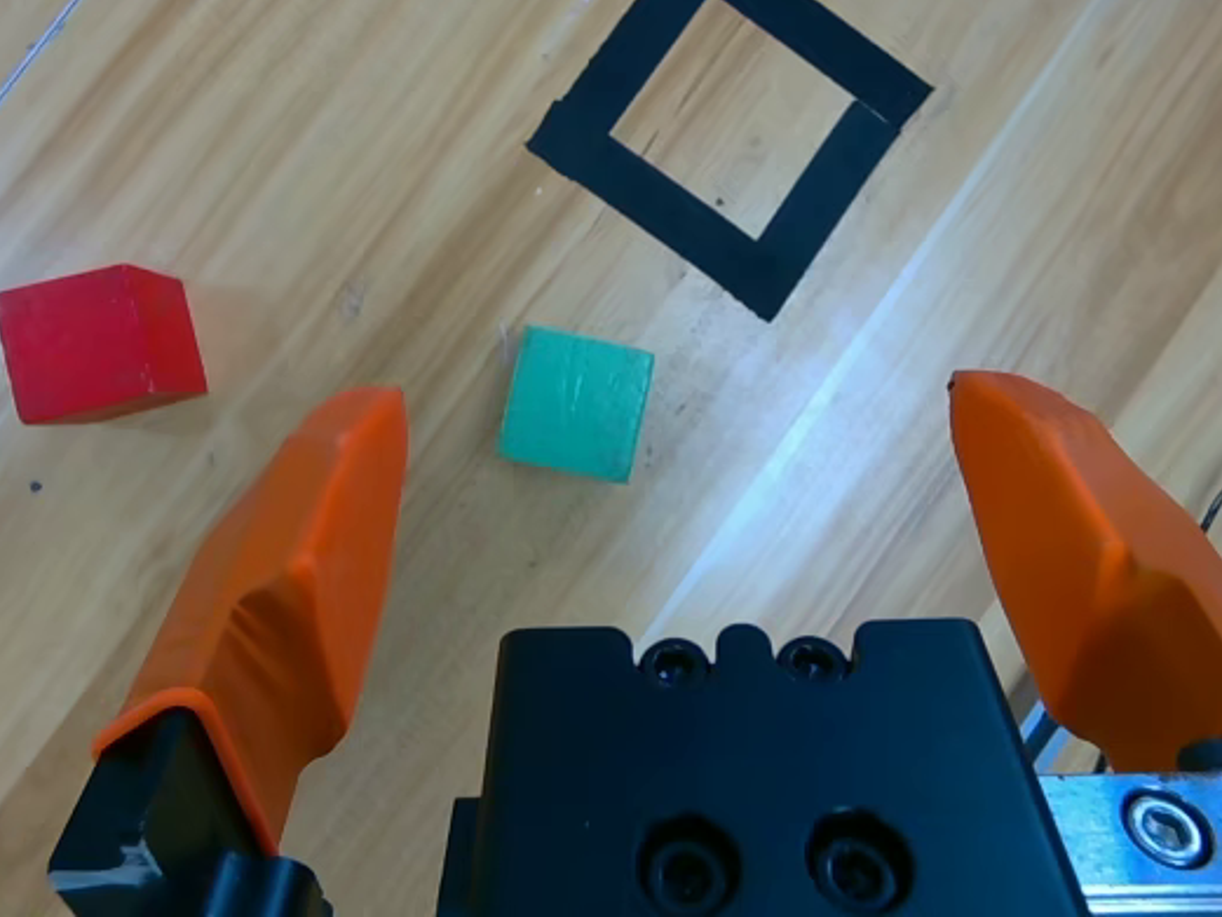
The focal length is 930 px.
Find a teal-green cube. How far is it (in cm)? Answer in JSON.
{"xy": [575, 402], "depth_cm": 27.1}
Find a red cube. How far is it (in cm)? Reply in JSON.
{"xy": [97, 343], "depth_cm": 26.7}
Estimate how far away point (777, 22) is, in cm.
32.0
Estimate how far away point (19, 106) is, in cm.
30.9
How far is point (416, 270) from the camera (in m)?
0.31
